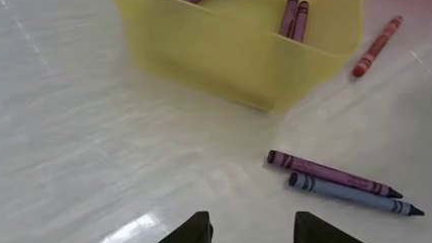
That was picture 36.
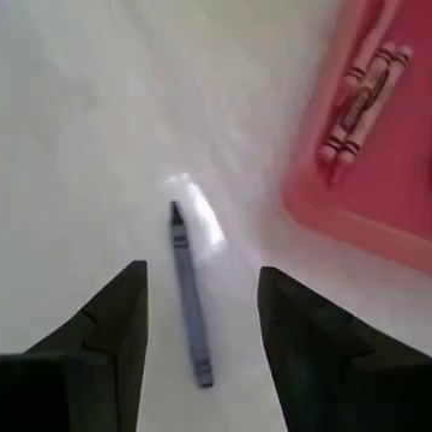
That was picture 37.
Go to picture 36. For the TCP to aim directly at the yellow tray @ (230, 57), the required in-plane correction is 6 mm left and 53 mm up.
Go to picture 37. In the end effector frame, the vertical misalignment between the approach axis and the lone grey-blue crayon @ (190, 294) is 64 mm down.
